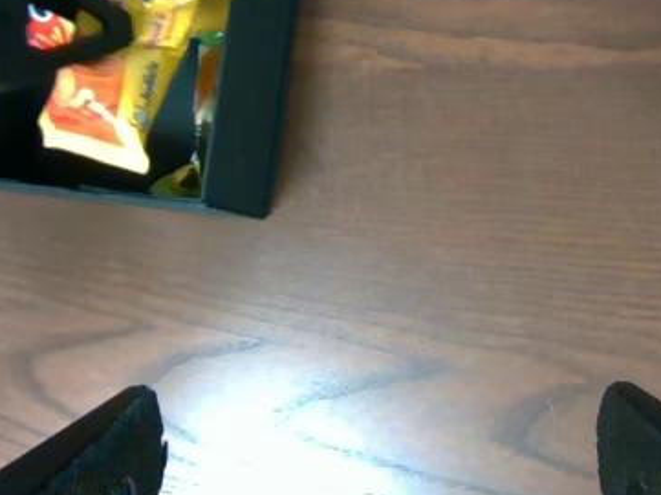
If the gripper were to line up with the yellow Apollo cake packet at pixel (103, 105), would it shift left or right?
Left.
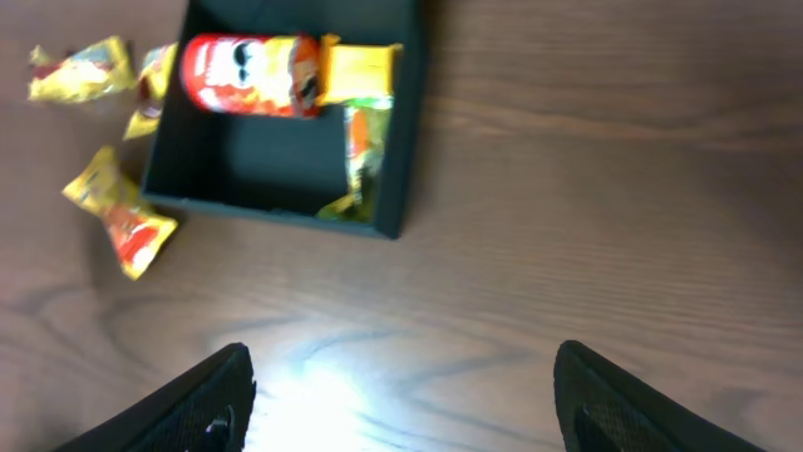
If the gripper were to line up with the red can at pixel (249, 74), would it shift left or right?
Left.
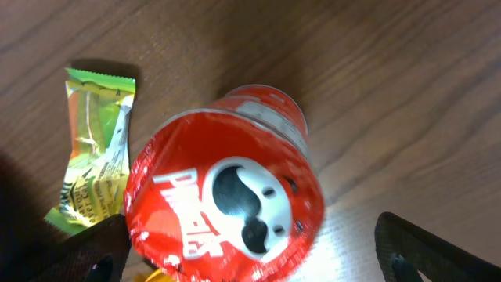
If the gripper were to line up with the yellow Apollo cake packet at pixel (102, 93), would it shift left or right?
Left.
